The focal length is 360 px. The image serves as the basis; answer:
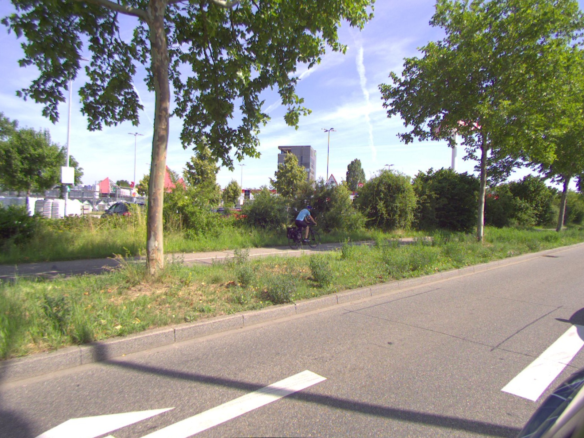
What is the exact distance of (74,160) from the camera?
47381 mm

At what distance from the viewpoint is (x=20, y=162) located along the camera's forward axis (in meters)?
27.7

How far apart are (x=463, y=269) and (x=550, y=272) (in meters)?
2.42

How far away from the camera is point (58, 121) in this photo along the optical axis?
7.21 metres

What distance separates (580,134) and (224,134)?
23129 millimetres

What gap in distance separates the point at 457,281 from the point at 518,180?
47.2 metres

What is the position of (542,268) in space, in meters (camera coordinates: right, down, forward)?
(7.40, 1.40, 11.21)

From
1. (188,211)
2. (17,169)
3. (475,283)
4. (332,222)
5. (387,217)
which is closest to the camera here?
(475,283)

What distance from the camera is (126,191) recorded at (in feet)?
209

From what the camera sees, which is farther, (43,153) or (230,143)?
(43,153)

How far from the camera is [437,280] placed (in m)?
8.66

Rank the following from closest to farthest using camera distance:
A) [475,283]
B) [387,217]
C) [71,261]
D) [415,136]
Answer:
[475,283] → [71,261] → [415,136] → [387,217]

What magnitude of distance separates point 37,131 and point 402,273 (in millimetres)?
30504

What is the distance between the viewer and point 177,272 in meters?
6.70

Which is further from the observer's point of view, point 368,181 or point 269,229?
point 368,181

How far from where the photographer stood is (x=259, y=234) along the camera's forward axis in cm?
1633

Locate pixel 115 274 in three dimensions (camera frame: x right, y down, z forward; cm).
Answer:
(-333, 100, 665)

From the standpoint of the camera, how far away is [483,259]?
11268 millimetres

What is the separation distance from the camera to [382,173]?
2375cm

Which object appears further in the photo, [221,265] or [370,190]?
[370,190]

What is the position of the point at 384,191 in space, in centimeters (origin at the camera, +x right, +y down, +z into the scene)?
(590, -168, 2357)

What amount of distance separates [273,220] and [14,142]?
22.5m

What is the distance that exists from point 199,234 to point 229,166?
6210 millimetres
